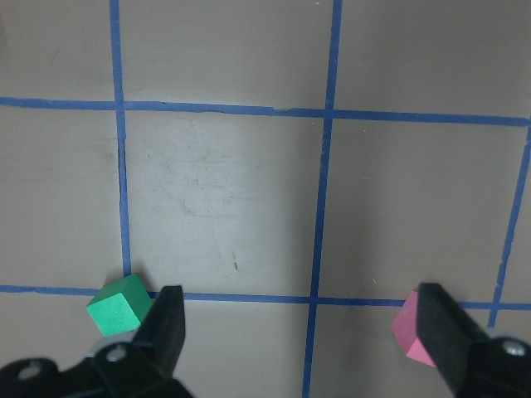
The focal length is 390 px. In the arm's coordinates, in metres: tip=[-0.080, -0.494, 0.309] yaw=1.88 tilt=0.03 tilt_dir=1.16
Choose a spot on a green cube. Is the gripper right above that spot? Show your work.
Green cube: pixel (120, 306)
Spot straight below the gripper: (280, 171)
Error right in the image ≈ -0.189 m
Error up in the image ≈ -0.147 m
Image right, in the arm's axes = (cos(yaw), sin(yaw)) = (cos(1.88), sin(1.88)) = (-0.304, 0.953)
Image up, in the arm's axes = (-sin(yaw), cos(yaw)) = (-0.953, -0.304)
Move = error right * image right + error up * image up = -0.189 * (-0.304, 0.953) + (-0.147) * (-0.953, -0.304) = (0.198, -0.135) m
Goal = tip + move = (-0.080, -0.494) + (0.198, -0.135) = (0.118, -0.629) m
Length of the move = sqrt(0.198^2 + (-0.135)^2) = 0.240 m
Lined up (within 0.02 m)? 0.240 >= 0.02, so no
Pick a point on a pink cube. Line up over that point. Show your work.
Pink cube: pixel (404, 325)
Spot straight below the gripper: (280, 171)
Error right in the image ≈ 0.153 m
Error up in the image ≈ -0.197 m
Image right, in the arm's axes = (cos(yaw), sin(yaw)) = (cos(1.88), sin(1.88)) = (-0.304, 0.953)
Image up, in the arm's axes = (-sin(yaw), cos(yaw)) = (-0.953, -0.304)
Move = error right * image right + error up * image up = 0.153 * (-0.304, 0.953) + (-0.197) * (-0.953, -0.304) = (0.141, 0.206) m
Goal = tip + move = (-0.080, -0.494) + (0.141, 0.206) = (0.061, -0.288) m
Length of the move = sqrt(0.141^2 + 0.206^2) = 0.250 m
Already lined up (within 0.02 m)? 0.250 >= 0.02, so no
